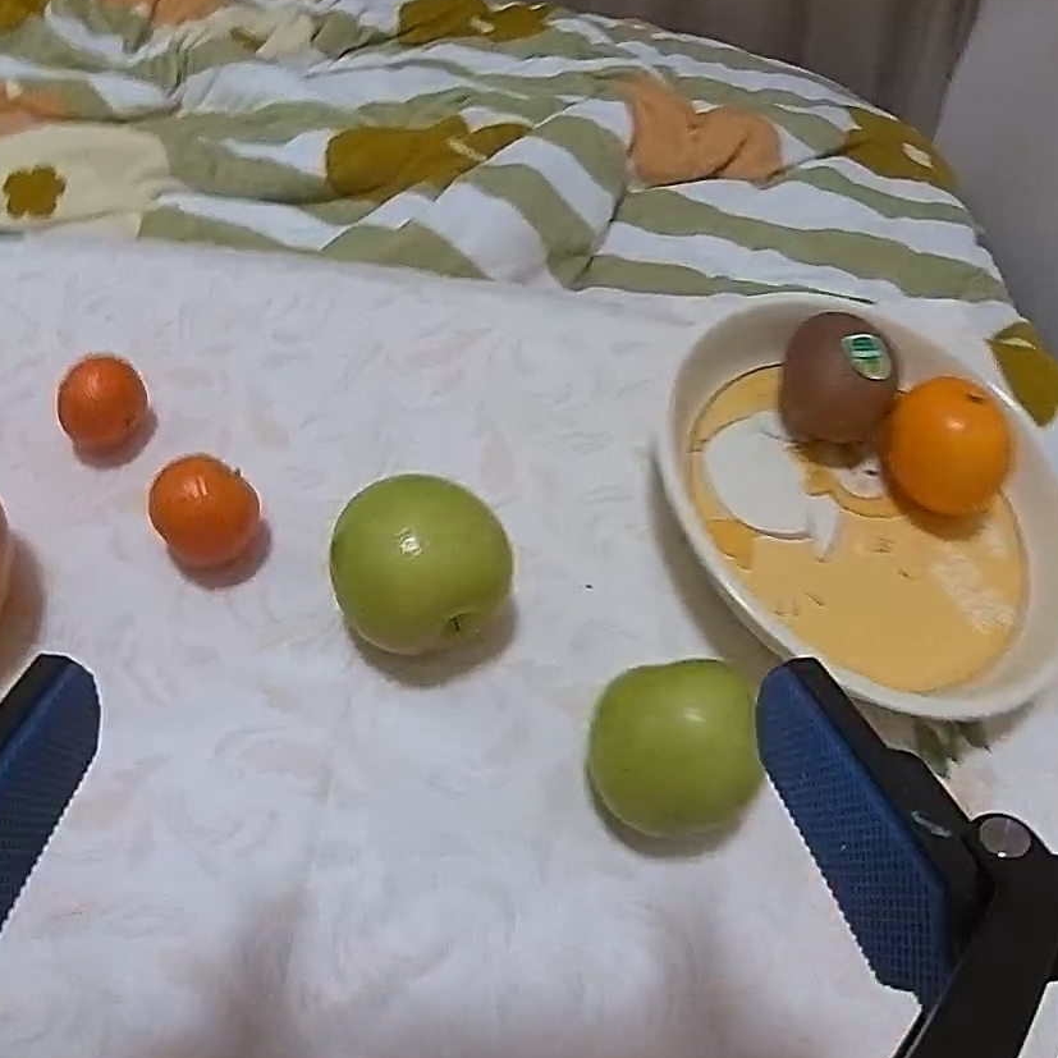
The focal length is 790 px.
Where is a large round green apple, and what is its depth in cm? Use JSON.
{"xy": [416, 555], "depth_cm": 21.5}
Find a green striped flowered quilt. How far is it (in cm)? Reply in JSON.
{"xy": [344, 105], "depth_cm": 80.7}
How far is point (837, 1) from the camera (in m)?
1.11
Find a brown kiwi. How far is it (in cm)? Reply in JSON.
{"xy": [842, 376], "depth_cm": 27.4}
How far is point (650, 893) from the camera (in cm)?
19.2
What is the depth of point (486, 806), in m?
0.21
